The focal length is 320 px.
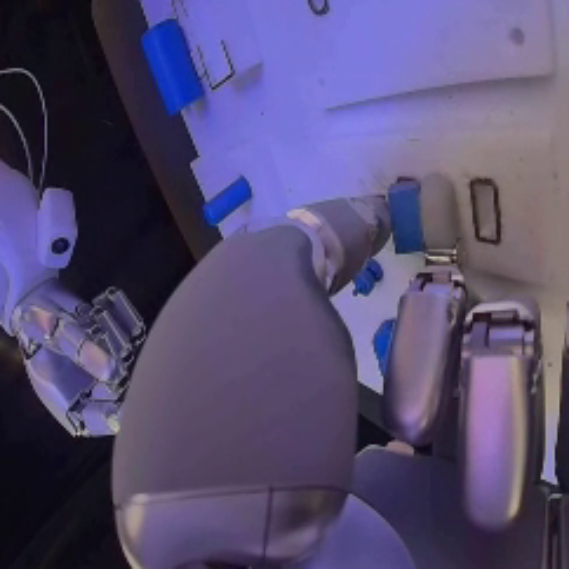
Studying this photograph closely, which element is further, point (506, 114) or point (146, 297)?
point (146, 297)

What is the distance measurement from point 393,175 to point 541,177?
68mm

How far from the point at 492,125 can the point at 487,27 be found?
0.030 metres

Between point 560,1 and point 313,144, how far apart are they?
0.465 feet

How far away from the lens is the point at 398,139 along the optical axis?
5.07 inches

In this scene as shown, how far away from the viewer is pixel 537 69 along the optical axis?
6.7 cm

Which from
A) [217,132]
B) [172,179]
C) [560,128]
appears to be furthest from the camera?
[172,179]

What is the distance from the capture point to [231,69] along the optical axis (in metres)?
0.172

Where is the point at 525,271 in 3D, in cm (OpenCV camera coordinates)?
(9.9, -0.4, 10.7)

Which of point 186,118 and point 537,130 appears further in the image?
point 186,118

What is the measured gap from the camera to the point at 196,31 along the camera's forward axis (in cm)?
19.5

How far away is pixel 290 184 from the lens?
0.225 meters

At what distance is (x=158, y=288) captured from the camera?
117.8cm

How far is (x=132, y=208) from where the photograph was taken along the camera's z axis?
1079 mm

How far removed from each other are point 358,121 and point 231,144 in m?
0.148

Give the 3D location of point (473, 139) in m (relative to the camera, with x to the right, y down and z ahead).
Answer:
(0.068, -0.044, 0.100)

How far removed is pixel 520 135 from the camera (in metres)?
0.085

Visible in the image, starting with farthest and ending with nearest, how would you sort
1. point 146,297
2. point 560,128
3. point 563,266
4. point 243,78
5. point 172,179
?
point 146,297 > point 172,179 > point 243,78 > point 563,266 > point 560,128

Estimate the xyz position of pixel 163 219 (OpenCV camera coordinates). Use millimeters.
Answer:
(-427, -172, 1100)

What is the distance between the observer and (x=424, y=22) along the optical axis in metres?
0.089

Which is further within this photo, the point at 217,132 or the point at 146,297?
the point at 146,297

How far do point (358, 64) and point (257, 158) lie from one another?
130 millimetres

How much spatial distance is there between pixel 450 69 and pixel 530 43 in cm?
3.0
